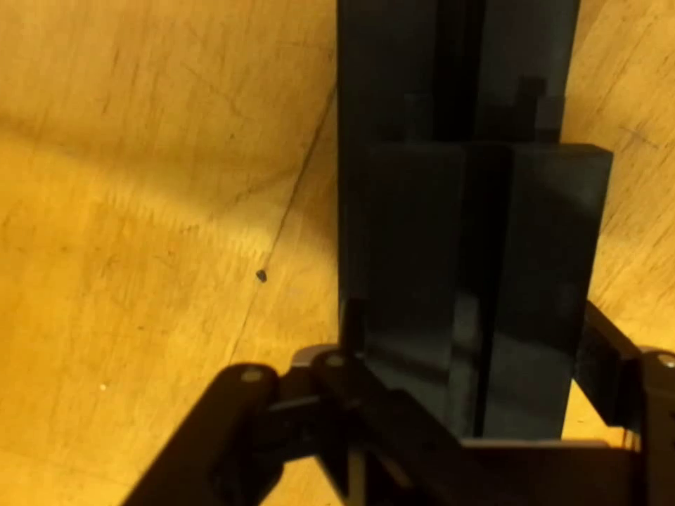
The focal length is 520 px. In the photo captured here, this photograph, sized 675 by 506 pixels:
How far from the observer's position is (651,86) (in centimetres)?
18.2

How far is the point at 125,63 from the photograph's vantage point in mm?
197

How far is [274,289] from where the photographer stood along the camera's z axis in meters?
0.233

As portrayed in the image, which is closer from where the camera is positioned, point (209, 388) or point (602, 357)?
point (209, 388)

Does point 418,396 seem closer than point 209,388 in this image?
No

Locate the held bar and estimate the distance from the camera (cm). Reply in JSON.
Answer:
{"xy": [545, 239], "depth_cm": 13.5}

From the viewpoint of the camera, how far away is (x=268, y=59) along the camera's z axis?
0.191 metres

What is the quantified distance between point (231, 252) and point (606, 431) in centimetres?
20.5

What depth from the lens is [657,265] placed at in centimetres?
21.1

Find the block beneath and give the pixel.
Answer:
(385, 70)

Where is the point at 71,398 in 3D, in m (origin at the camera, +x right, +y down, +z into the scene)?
(-0.135, 0.074, 0.272)

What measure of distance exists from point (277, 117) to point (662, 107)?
0.144m

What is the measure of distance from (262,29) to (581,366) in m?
0.156

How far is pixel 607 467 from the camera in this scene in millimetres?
86

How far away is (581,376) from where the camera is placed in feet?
0.491

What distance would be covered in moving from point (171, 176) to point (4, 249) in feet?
0.283

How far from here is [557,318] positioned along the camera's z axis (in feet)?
0.471

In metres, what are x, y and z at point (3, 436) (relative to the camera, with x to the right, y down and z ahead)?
(-0.177, 0.098, 0.287)
